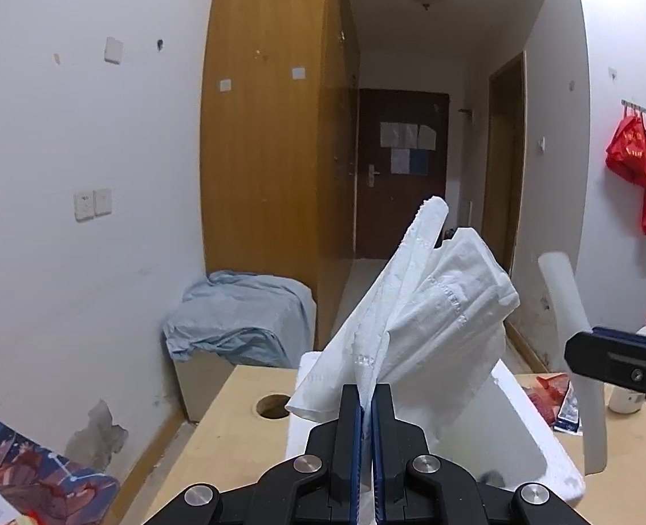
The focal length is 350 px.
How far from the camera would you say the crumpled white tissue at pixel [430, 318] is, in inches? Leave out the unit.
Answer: 5.0
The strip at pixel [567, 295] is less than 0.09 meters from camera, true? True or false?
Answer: false
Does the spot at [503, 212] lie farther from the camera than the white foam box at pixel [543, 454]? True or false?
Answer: true
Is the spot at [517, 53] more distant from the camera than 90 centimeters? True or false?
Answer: true
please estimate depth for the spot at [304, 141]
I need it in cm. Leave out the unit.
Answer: 154.4
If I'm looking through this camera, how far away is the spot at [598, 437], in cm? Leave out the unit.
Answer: 10.4
